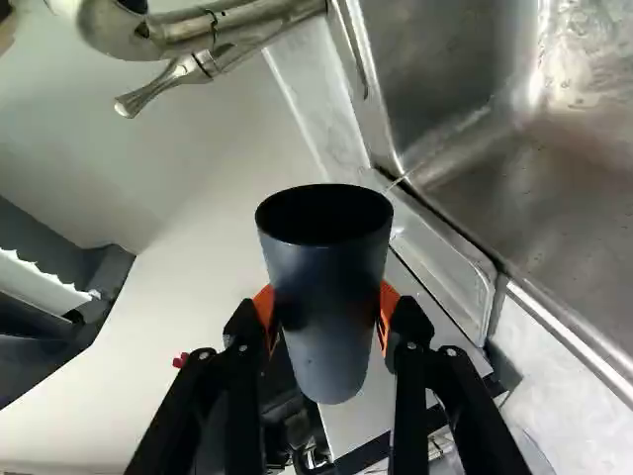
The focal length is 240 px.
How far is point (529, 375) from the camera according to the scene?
13.12 inches

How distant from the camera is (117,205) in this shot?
16.72 inches

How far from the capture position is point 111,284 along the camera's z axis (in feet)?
1.313

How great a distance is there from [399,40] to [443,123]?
0.422 ft

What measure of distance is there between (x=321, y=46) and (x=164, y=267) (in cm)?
53.4

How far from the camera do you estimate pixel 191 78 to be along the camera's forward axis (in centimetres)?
27.1

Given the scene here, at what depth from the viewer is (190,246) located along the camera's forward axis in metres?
0.521

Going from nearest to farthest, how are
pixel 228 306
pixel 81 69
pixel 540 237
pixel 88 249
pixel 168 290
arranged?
pixel 540 237 → pixel 81 69 → pixel 88 249 → pixel 168 290 → pixel 228 306

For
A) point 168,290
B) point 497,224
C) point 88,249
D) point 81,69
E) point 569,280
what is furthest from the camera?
point 168,290

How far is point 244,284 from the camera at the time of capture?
0.637 metres

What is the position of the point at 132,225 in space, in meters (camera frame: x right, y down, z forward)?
(-0.376, -0.042, 0.453)

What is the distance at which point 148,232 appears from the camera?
472mm

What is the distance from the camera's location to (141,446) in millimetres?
82

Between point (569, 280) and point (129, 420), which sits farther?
point (129, 420)

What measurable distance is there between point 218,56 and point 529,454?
2.960 ft

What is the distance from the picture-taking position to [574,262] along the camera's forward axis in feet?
0.719

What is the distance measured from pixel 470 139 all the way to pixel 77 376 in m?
1.119

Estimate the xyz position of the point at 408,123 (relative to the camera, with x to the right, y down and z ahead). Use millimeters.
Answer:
(119, -177, 337)

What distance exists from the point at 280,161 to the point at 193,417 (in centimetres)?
44.7

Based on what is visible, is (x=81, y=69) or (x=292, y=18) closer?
(x=292, y=18)

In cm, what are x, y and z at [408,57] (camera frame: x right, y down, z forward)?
(10.1, -23.1, 28.5)

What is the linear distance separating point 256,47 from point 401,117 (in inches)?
7.91
